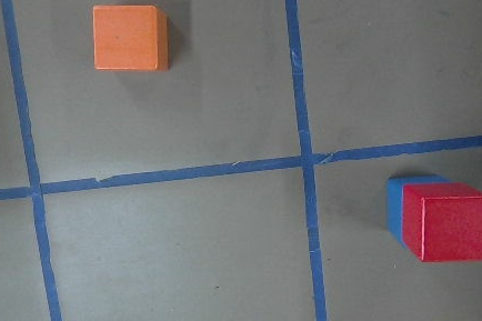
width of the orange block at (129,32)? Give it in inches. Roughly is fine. About 2 inches
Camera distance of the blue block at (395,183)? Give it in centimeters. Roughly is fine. About 45 centimeters
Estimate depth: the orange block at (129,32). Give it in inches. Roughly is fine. About 16 inches
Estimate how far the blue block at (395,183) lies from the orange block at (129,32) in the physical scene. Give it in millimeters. About 254 millimeters
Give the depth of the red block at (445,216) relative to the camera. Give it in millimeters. About 366 millimeters
